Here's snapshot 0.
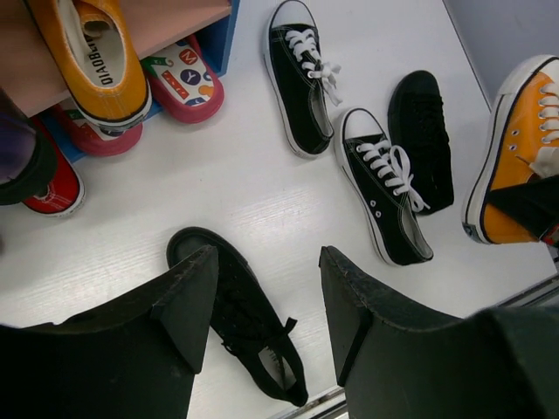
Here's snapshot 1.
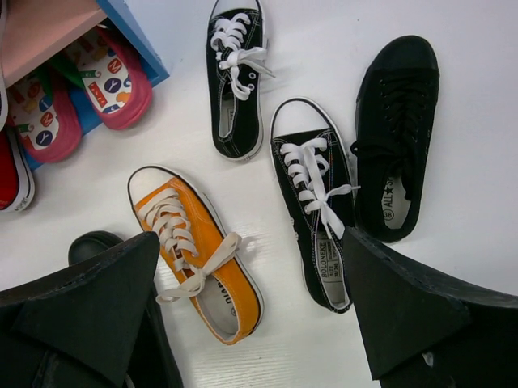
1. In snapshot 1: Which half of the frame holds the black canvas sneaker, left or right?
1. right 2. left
1. right
